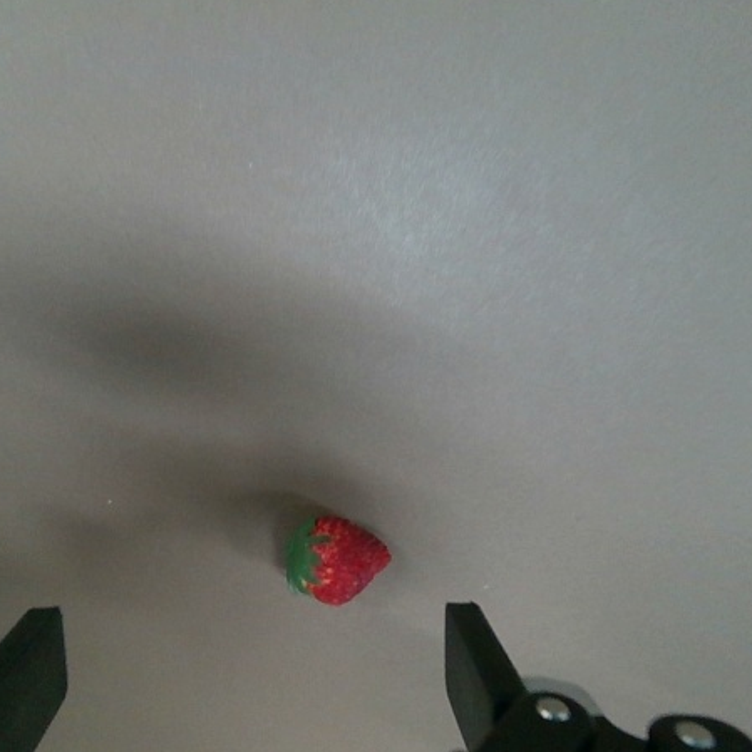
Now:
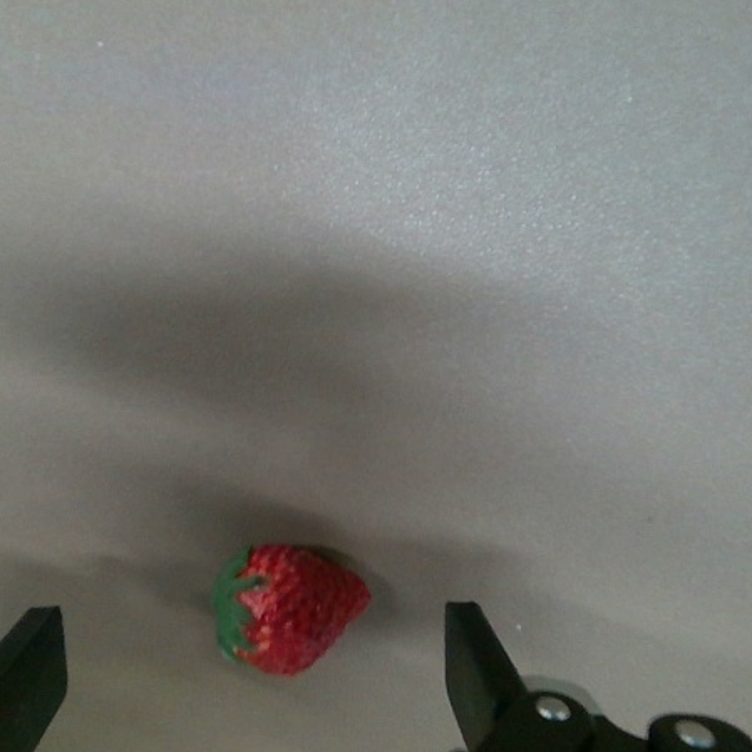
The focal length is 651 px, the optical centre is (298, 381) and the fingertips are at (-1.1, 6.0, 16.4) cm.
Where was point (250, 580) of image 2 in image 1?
[319, 537]
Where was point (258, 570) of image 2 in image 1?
[323, 531]
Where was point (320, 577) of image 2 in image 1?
[363, 539]
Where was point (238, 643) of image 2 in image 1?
[307, 578]
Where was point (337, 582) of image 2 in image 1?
[373, 543]
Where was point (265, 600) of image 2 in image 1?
[330, 551]
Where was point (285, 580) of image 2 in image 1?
[343, 539]
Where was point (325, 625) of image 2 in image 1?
[366, 571]
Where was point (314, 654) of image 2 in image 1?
[356, 590]
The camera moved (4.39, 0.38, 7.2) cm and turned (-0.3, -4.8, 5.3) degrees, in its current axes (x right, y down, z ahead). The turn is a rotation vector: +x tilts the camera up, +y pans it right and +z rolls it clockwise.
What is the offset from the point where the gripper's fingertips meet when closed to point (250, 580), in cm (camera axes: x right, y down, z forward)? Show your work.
In image 1: (319, 537)
Lens distortion: small
Corrected for the turn = (319, 537) rotated by (0.3, 4.8, -5.3) degrees = (388, 529)
Shift in x = 388 − 250 = 138 px
Pixels from centre = 388 − 298 = 90 px
Depth = (focal length × move right − pixels from centre × move ahead) / shift = (651 × 4.39 − 90 × 7.2) / 138 = (2857.89 − 648) / 138 = 2209.89 / 138 = 16.0 cm
Right of the camera = (x − centre x) × depth / focal length = (250 − 298) × 16.0 / 651 = -1.2 cm
Down from the camera = (y − centre y) × depth / focal length = (580 − 381) × 16.0 / 651 = 4.9 cm
Offset = (right, down, depth) − fingertips = (-1.2, 4.9, 16.0) − (-1.1, 6.0, 16.4) = (-0.1, -1.1, -0.4) cm
Is that point where the fingertips would close? maybe
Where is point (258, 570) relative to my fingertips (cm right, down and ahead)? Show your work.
In image 1: (323, 531)
Lens distortion: small
Corrected for the turn = (323, 531) rotated by (0.3, 4.8, -5.3) degrees = (392, 523)
Shift in x = 392 − 258 = 134 px
Pixels from centre = 392 − 298 = 94 px
Depth = (focal length × move right − pixels from centre × move ahead) / shift = (651 × 4.39 − 94 × 7.2) / 134 = (2857.89 − 676.8) / 134 = 2181.09 / 134 = 16.3 cm
Right of the camera = (x − centre x) × depth / focal length = (258 − 298) × 16.3 / 651 = -1.0 cm
Down from the camera = (y − centre y) × depth / focal length = (570 − 381) × 16.3 / 651 = 4.7 cm
Offset = (right, down, depth) − fingertips = (-1.0, 4.7, 16.3) − (-1.1, 6.0, 16.4) = (0.1, -1.3, -0.1) cm
Is that point where the fingertips would close? maybe
